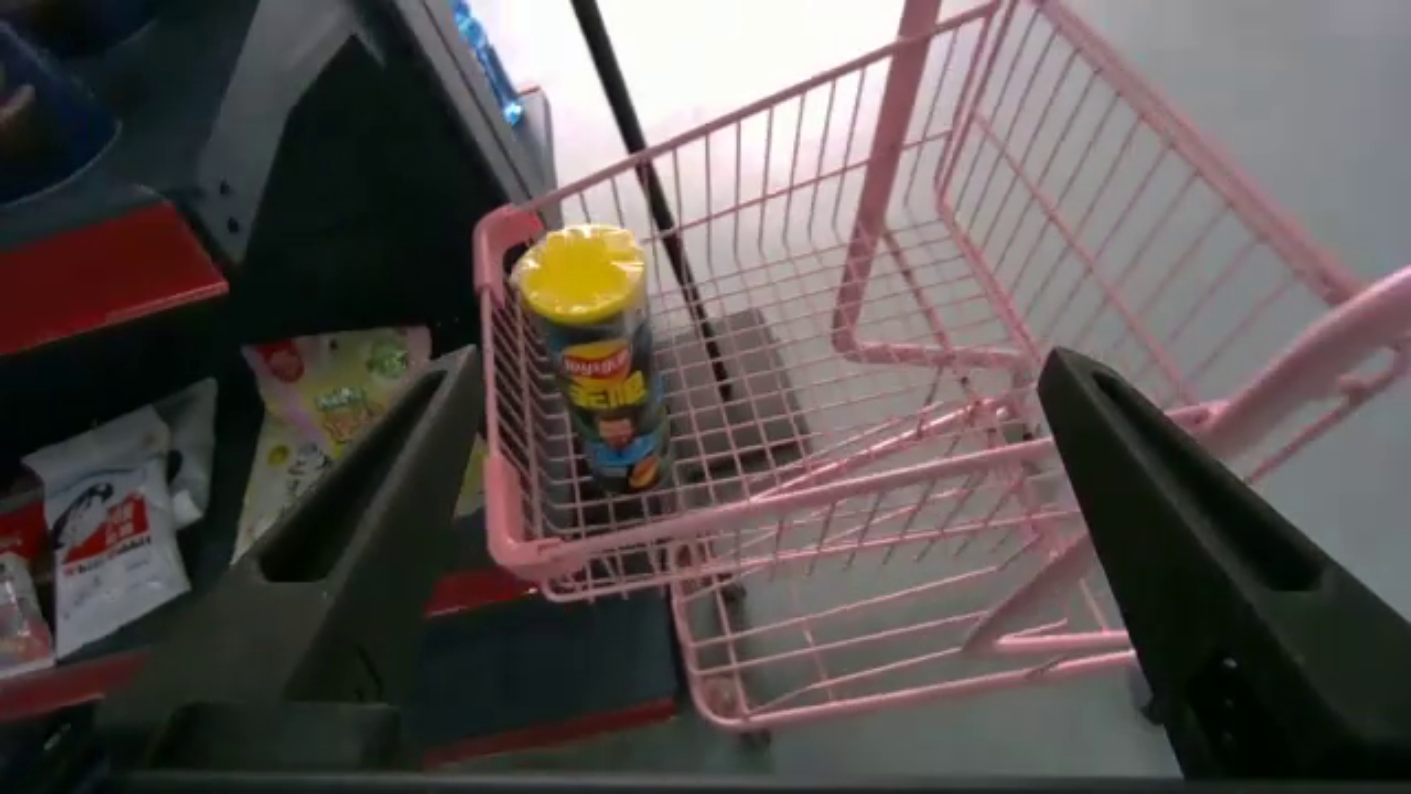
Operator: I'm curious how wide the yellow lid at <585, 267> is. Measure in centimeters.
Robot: 6.9 cm
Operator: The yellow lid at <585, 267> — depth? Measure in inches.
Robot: 15.5 in
